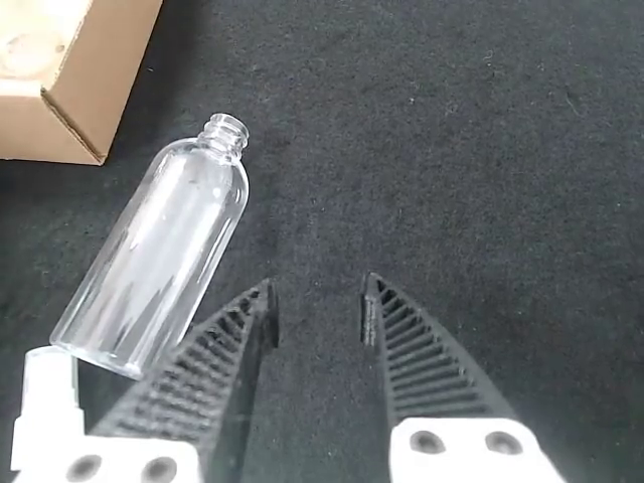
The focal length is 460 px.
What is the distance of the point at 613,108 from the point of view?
0.677ft

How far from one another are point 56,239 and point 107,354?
86 mm

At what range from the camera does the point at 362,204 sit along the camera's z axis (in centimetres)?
20.0

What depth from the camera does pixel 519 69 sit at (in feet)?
0.719

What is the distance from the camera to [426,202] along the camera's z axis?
0.197 m

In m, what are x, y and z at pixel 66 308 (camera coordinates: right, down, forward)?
(-0.106, 0.031, 0.195)

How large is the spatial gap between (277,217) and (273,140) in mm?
41

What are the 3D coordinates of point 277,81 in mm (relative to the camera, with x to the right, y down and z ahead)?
(-19, -78, 231)

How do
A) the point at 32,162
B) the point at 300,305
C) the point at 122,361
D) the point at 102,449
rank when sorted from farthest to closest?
the point at 32,162, the point at 300,305, the point at 122,361, the point at 102,449

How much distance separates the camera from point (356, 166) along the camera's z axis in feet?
0.680

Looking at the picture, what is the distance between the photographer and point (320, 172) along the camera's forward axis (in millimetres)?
208

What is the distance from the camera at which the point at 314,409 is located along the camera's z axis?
6.68 inches

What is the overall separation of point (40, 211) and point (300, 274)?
0.418 ft

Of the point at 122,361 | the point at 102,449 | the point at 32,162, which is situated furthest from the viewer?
the point at 32,162

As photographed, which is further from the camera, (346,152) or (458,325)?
(346,152)

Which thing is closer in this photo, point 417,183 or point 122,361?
point 122,361

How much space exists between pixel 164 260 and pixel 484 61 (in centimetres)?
17.6

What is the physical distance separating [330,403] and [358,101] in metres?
0.138

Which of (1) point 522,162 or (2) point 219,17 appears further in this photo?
(2) point 219,17

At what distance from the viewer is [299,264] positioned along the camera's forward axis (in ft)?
0.629

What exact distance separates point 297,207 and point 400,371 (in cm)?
11.2

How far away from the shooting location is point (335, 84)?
0.227 metres

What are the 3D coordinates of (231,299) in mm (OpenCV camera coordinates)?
(-34, 26, 186)
